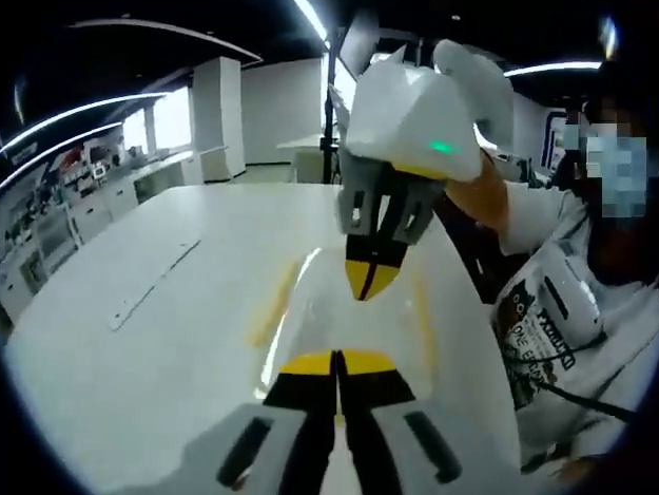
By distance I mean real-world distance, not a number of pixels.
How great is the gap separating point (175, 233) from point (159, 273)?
0.177m

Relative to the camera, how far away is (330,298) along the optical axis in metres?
0.305

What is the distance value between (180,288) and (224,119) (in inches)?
162.66

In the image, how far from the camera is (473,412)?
0.144m

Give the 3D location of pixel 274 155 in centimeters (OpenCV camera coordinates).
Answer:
(-120.9, -200.6, 449.2)

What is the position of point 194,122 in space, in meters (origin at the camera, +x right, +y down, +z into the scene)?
(-2.667, -2.431, 3.273)

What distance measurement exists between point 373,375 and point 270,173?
4.358 meters

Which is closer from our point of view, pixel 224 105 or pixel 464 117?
pixel 464 117

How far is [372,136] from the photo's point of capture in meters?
0.082

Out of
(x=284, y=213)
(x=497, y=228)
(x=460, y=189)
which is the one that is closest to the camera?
(x=460, y=189)

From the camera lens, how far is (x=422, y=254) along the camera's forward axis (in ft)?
1.289

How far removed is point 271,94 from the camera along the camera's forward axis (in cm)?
382.2

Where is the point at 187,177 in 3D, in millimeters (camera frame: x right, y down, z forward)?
(-1830, -886, 2331)

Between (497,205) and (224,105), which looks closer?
(497,205)

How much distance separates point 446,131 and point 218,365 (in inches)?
11.17

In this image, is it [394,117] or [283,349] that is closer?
[394,117]

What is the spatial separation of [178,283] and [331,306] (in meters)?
0.268

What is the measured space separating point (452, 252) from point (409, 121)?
0.395m

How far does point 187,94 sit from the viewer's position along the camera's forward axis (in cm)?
335.8

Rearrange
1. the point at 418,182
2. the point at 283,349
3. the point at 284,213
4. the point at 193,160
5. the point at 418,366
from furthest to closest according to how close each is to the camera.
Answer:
the point at 193,160
the point at 284,213
the point at 283,349
the point at 418,366
the point at 418,182

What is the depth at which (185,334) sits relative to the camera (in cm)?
23.5

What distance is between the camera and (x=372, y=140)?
0.082 m

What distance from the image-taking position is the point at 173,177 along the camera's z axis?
7.444ft
